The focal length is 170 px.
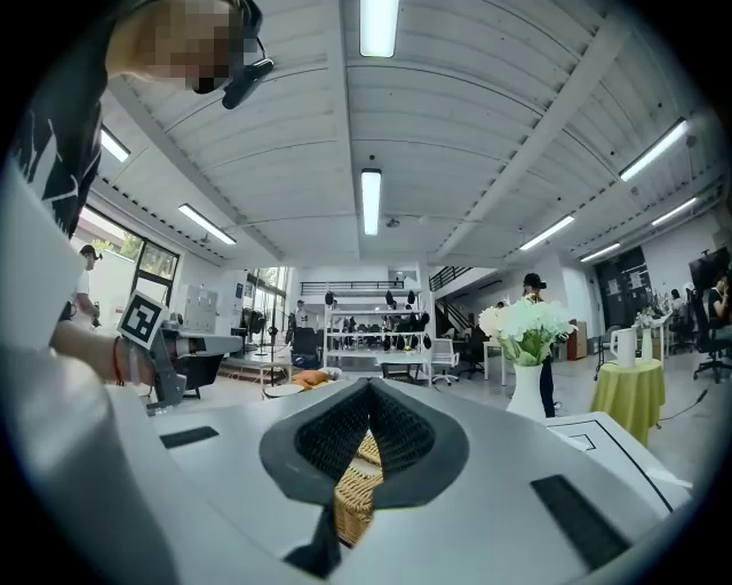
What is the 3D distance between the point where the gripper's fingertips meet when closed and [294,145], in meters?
2.229

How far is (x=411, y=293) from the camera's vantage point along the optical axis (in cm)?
327.0

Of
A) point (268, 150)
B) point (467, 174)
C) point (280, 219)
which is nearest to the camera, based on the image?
point (268, 150)

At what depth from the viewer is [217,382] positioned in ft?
8.114

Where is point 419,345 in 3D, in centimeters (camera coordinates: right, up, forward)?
(102.0, -104.2, 342.0)

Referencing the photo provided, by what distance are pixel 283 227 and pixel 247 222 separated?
0.658m

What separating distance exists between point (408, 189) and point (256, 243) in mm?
3266

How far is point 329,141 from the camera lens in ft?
4.582

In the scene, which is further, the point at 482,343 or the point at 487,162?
the point at 482,343

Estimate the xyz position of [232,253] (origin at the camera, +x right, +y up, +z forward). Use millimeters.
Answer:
(-3512, 1086, 3681)

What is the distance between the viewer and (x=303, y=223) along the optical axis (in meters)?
2.841

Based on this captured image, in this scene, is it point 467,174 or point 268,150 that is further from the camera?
point 467,174

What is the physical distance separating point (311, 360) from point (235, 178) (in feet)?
10.964

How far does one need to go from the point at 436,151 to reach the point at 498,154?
76.2 centimetres

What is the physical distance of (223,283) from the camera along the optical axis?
406.2 centimetres

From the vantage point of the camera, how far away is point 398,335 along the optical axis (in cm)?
317.3

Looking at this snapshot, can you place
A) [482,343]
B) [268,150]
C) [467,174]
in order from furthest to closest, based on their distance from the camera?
[482,343], [467,174], [268,150]

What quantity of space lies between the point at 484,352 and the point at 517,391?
11.575 ft

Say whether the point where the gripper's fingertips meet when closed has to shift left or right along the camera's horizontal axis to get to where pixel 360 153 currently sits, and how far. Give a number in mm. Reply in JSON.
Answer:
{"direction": "left", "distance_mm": 93}

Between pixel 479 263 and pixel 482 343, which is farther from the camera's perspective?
pixel 479 263

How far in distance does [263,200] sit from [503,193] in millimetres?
3407

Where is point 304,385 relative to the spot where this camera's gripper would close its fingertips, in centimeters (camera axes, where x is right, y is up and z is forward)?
(-95.5, -128.6, 219.2)

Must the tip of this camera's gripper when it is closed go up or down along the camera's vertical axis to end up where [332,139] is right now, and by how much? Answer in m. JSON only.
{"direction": "up", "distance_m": 1.642}

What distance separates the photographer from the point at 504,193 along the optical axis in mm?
1763

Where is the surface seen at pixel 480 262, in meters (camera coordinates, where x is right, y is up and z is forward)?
(2.861, 0.856, 3.963)

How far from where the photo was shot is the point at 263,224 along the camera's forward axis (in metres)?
2.754

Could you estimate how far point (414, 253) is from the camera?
13.191 feet
